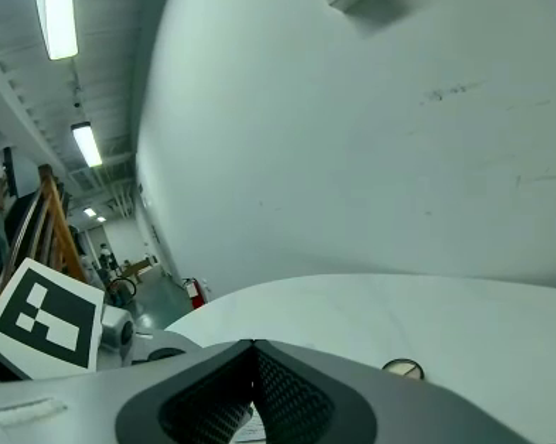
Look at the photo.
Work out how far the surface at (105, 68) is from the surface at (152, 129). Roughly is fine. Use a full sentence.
The surface at (152, 129) lies at a distance from the surface at (105, 68) of about 79 centimetres.

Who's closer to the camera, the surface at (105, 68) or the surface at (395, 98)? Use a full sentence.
Of the two, the surface at (105, 68) and the surface at (395, 98), the one nearest the camera is the surface at (395, 98).

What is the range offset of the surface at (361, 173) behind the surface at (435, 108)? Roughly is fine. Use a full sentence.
The camera's distance to the surface at (361, 173) is greater than its distance to the surface at (435, 108) by 14 centimetres.

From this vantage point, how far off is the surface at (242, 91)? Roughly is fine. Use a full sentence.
The surface at (242, 91) appears at a camera distance of 61 centimetres.

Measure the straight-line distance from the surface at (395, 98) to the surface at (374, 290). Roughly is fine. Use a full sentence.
The real-world distance between the surface at (395, 98) and the surface at (374, 290) is approximately 35 centimetres.

